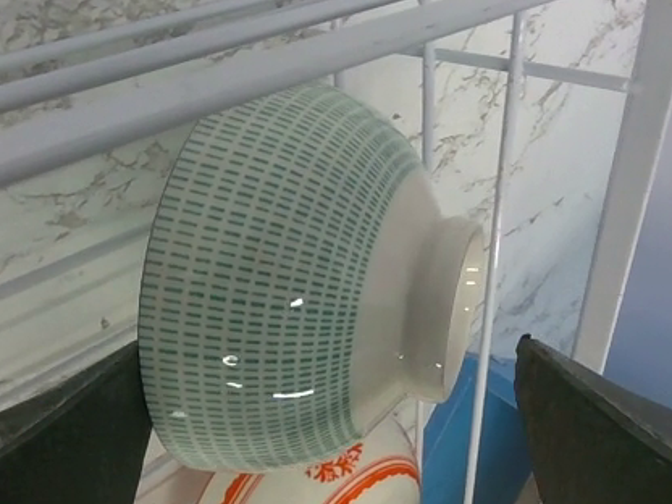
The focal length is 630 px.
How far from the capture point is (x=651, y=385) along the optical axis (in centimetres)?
48.0

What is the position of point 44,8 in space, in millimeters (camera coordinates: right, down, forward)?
(-73, -61, 160)

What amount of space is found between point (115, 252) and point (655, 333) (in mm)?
403

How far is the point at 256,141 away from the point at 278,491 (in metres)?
0.148

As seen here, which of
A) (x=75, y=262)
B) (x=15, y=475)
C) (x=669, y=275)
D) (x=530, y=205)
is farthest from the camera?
(x=669, y=275)

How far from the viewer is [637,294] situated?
1.498ft

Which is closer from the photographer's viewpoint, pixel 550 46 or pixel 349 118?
pixel 349 118

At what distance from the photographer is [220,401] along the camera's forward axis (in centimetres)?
12.2

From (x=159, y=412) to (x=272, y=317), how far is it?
0.106 feet

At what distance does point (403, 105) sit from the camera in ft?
0.864

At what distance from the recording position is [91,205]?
0.190 meters

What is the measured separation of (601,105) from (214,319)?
33.6cm

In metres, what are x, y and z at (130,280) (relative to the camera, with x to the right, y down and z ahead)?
(-0.068, 0.009, 0.209)

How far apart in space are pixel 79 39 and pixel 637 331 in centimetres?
43.7

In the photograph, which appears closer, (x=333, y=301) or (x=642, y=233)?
(x=333, y=301)

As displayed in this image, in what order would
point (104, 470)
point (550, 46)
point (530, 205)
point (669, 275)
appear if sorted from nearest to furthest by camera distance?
point (104, 470)
point (550, 46)
point (530, 205)
point (669, 275)

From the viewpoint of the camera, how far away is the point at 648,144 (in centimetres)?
15.7

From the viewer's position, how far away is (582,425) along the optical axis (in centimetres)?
10.7

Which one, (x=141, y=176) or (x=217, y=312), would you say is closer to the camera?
(x=217, y=312)

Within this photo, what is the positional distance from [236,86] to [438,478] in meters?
0.391

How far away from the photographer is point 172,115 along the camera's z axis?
0.221 ft

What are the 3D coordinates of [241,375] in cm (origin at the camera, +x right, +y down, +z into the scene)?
(-1.8, 2.3, 11.9)

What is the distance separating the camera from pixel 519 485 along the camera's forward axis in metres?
0.532
